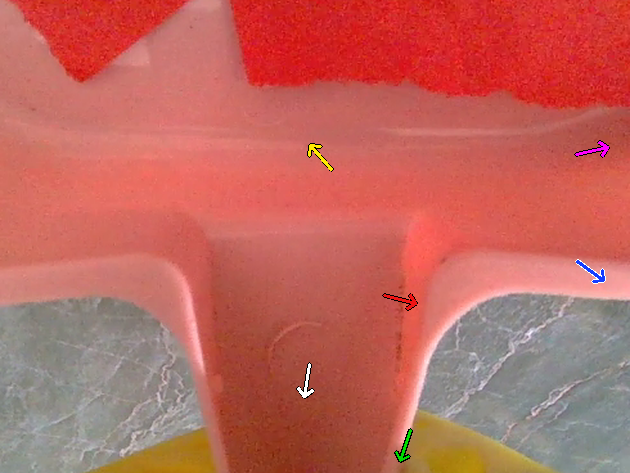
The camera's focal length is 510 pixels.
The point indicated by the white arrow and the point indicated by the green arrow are 1.5 cm apart.
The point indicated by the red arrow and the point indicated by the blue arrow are 1.9 cm apart.
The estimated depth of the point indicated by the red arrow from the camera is 5.6 cm.
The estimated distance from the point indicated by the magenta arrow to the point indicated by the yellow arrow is 4.2 cm.
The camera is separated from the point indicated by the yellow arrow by 7.3 cm.
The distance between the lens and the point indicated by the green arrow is 6.6 cm.
